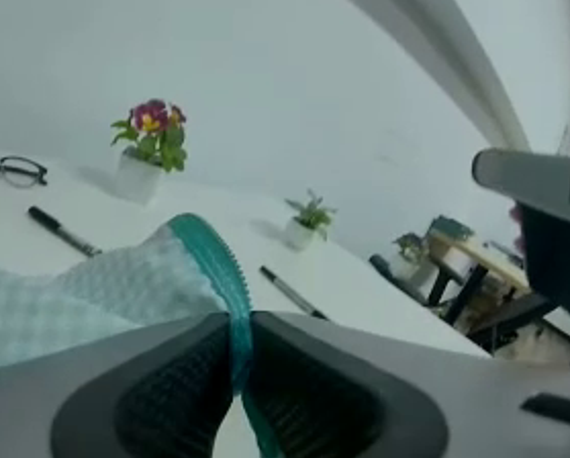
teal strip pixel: <238, 336>
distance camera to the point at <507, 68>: 116.5 centimetres
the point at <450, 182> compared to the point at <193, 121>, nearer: the point at <193, 121>
